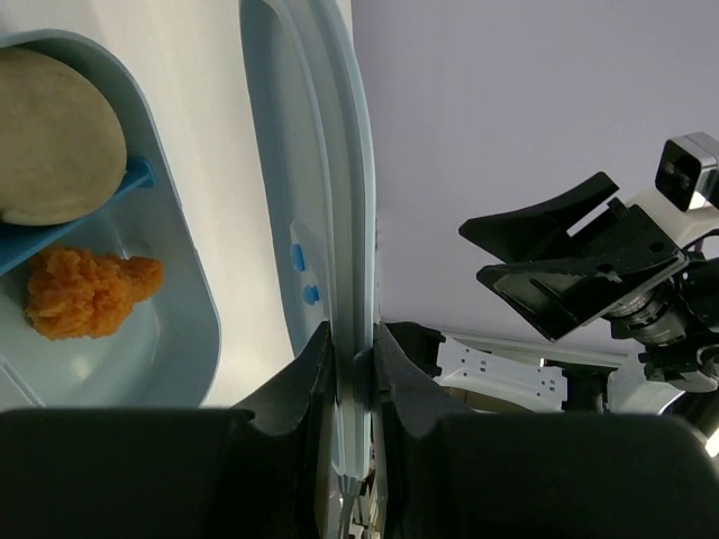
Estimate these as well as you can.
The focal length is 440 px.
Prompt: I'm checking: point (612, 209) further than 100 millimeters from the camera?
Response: yep

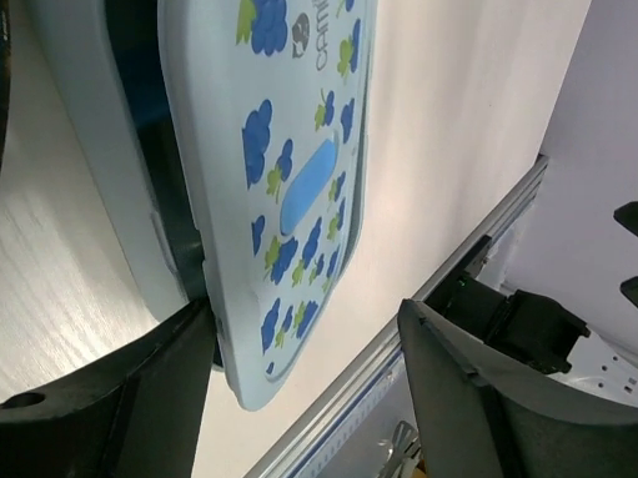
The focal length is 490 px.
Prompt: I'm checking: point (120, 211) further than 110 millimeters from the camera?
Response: yep

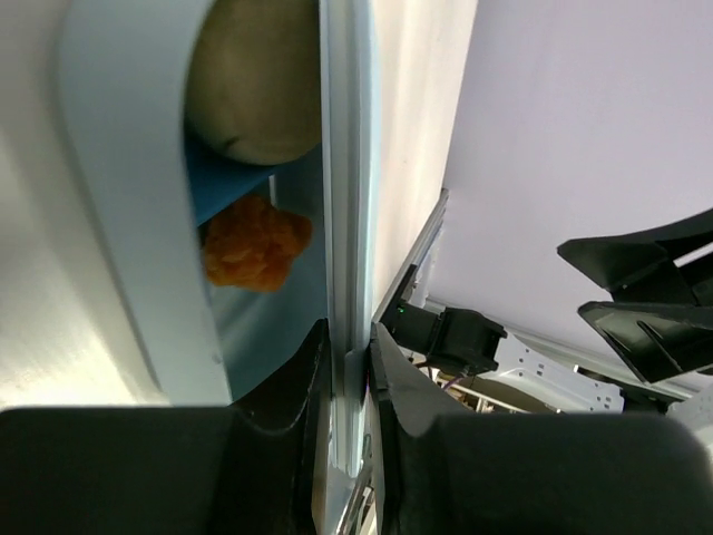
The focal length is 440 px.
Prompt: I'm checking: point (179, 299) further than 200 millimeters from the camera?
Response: nope

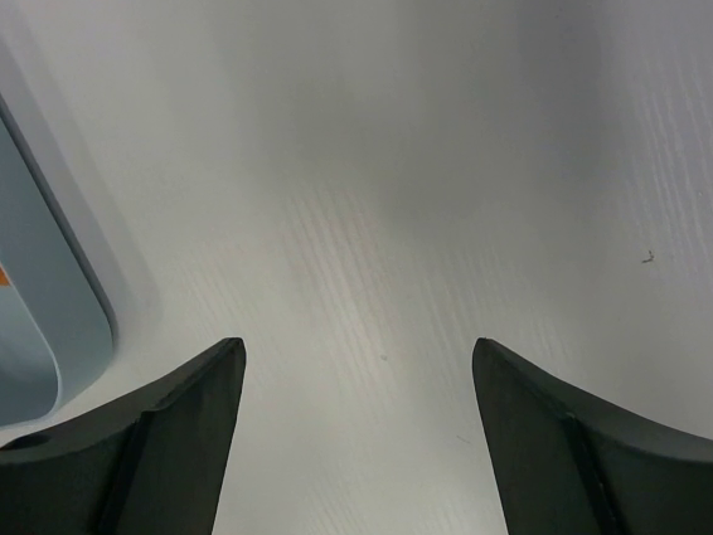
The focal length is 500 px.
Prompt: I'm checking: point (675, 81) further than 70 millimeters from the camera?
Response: yep

